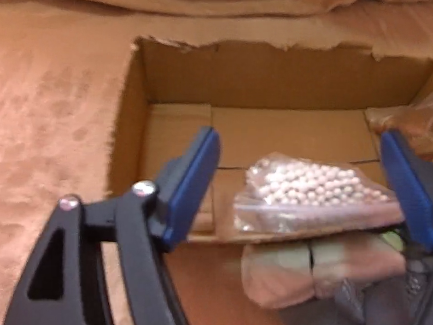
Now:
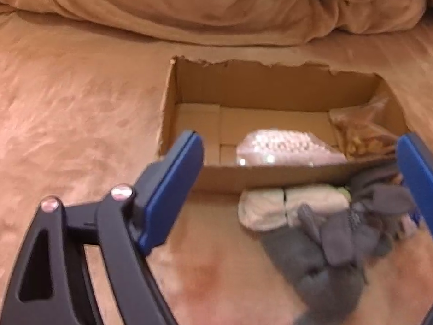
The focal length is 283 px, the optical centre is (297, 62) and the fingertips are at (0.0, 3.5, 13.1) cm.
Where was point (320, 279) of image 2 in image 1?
out of view
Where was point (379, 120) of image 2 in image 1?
out of view
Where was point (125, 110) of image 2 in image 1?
[84, 114]
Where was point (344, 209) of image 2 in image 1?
[399, 274]
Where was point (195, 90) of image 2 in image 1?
[173, 85]
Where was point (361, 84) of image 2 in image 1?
[411, 73]
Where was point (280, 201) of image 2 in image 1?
[305, 266]
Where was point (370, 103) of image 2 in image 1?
[425, 101]
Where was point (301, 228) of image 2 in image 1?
[337, 303]
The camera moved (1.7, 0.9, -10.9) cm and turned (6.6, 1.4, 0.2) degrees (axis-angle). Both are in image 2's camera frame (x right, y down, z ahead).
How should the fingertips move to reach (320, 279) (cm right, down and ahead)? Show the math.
In image 1: out of view, so can't triangulate
Estimated depth ~ 17.8 cm
Right of the camera ~ 1.8 cm
Down from the camera ~ 17.4 cm
Offset = (right, down, depth) - fingertips = (1.8, 17.4, 17.8) - (0.0, 3.5, 13.1) = (1.8, 13.9, 4.7) cm
Would closing now pinch that exact spot? no
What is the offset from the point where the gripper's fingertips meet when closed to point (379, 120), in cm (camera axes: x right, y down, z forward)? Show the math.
In image 1: out of view, so can't triangulate
Estimated depth ~ 31.5 cm
Right of the camera ~ 9.5 cm
Down from the camera ~ 6.7 cm
Offset = (right, down, depth) - fingertips = (9.5, 6.7, 31.5) - (0.0, 3.5, 13.1) = (9.5, 3.2, 18.4) cm
Would closing now pinch that exact spot? no
